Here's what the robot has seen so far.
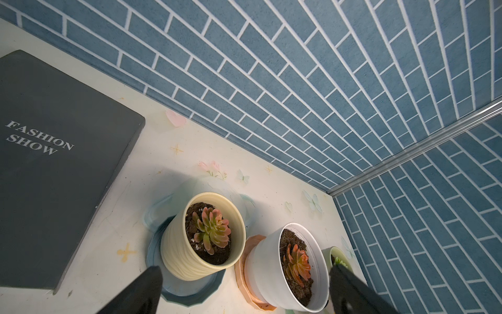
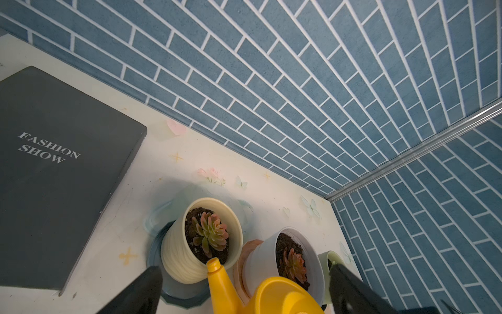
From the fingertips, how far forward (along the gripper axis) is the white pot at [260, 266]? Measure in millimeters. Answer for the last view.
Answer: Roughly 136 millimeters.
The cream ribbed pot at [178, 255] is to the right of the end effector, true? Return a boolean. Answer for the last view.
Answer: False
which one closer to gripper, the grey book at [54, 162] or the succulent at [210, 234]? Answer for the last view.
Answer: The succulent.
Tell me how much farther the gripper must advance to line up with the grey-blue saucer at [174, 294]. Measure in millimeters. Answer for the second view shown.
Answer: Roughly 97 millimeters.
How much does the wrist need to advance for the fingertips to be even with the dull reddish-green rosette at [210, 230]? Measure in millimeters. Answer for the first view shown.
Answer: Roughly 124 millimeters.
